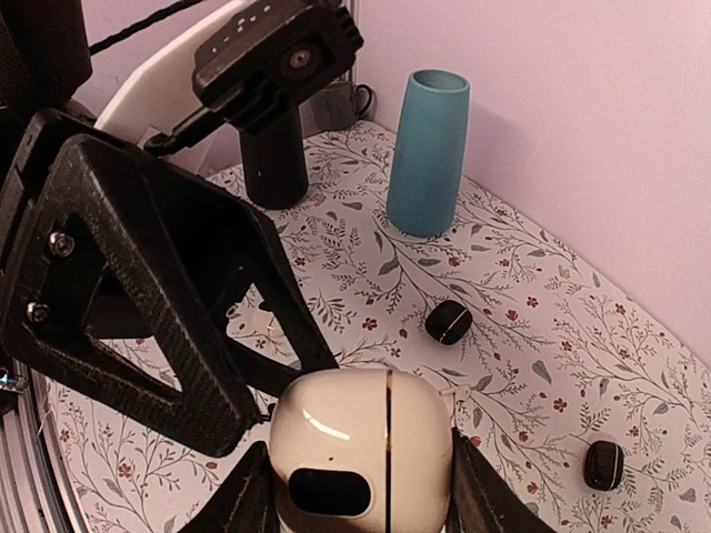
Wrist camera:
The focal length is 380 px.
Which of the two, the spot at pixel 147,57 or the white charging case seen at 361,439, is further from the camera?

It would be the spot at pixel 147,57.

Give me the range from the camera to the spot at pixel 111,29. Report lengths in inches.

I'd estimate 15.7 in.

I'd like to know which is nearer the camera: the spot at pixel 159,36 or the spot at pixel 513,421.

Should be the spot at pixel 513,421.

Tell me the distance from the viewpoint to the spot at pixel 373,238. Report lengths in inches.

Maybe 20.4 in.

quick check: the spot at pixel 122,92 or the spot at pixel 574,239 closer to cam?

Closer: the spot at pixel 122,92

